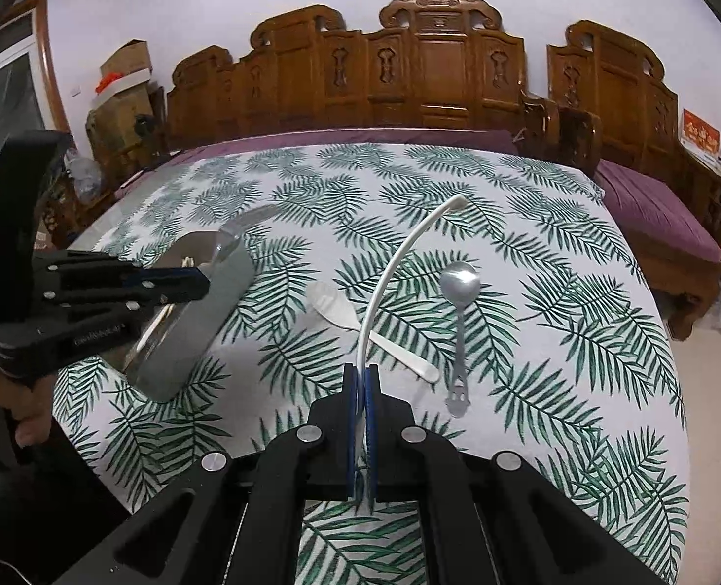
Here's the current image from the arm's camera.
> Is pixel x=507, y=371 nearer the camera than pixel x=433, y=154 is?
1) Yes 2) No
1) Yes
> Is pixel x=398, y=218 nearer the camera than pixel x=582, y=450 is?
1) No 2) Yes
1) No
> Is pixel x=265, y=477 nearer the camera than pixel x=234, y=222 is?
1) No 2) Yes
2) Yes
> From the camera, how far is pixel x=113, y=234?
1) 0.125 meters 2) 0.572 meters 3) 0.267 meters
2) 0.572 meters
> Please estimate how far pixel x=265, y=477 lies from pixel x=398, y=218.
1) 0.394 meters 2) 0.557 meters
1) 0.394 meters
